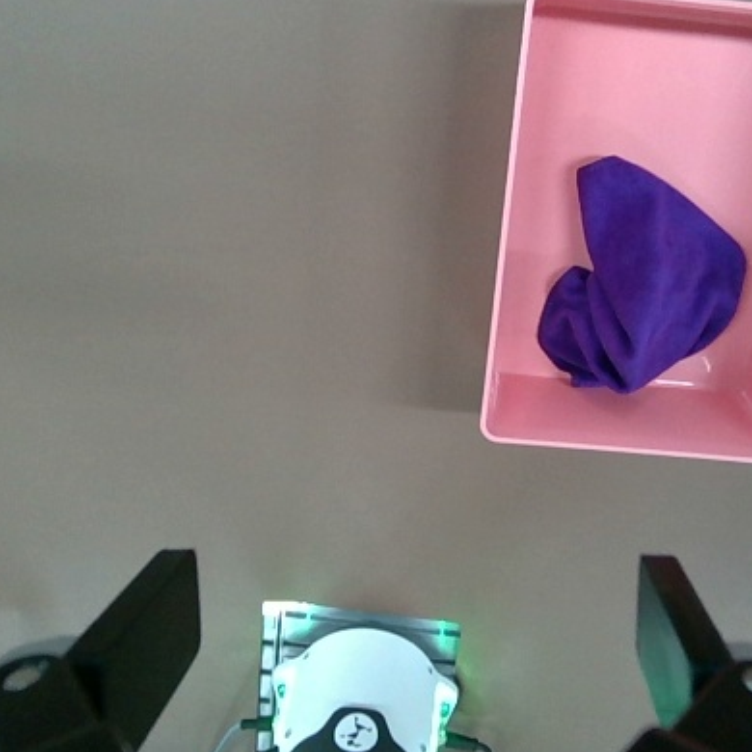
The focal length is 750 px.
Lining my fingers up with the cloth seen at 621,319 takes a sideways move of 12.5 centimetres to the right.
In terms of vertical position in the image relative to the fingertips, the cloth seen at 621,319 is further up.
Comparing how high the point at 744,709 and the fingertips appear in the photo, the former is lower.
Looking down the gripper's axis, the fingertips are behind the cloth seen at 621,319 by 40.2 centimetres.
